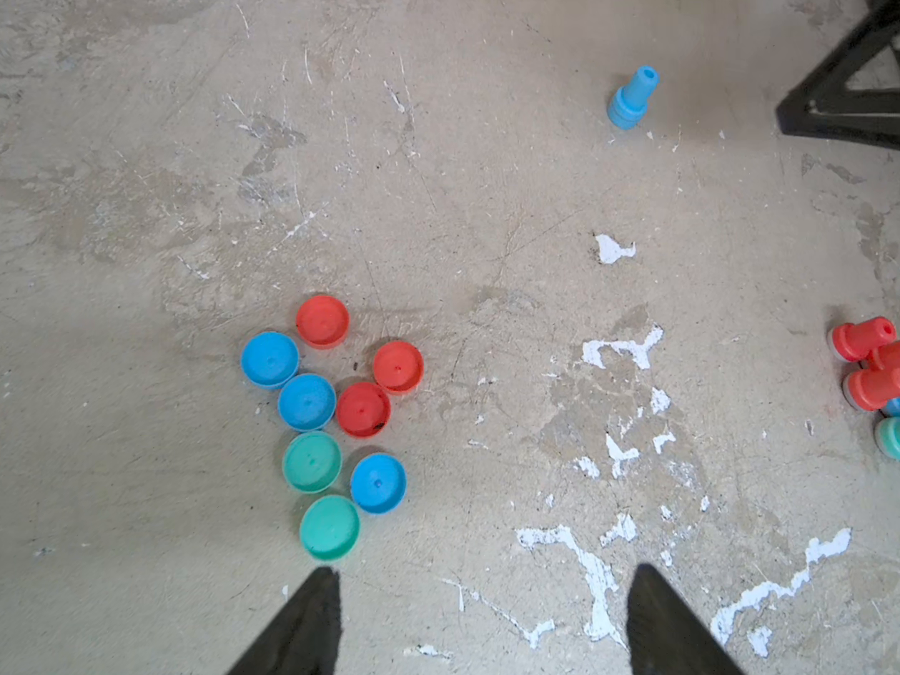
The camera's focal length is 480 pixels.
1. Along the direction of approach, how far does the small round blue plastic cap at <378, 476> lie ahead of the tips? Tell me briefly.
Close to 11.3cm.
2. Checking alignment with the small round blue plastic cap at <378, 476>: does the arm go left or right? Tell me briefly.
Left for the small round blue plastic cap at <378, 476>.
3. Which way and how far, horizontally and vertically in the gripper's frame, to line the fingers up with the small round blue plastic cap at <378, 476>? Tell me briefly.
Go 5.3cm left and 7.9cm down.
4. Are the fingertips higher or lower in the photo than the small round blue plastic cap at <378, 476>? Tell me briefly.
In the photo, the fingertips appear lower than the small round blue plastic cap at <378, 476>.
